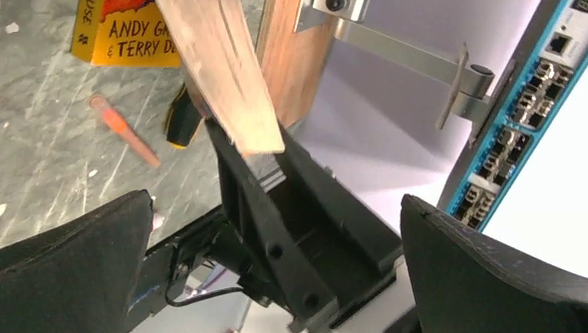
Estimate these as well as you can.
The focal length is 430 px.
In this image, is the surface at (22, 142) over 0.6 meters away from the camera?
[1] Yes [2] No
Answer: 2
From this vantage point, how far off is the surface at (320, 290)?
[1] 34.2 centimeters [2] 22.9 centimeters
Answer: 2
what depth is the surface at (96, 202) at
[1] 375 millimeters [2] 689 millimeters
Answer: 1
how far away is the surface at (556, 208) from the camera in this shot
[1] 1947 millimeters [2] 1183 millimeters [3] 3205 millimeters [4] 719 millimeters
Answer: 4
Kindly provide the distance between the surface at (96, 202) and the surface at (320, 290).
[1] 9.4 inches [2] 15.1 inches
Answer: 1
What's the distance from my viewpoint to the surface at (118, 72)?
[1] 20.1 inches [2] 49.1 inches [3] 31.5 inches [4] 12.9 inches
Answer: 4
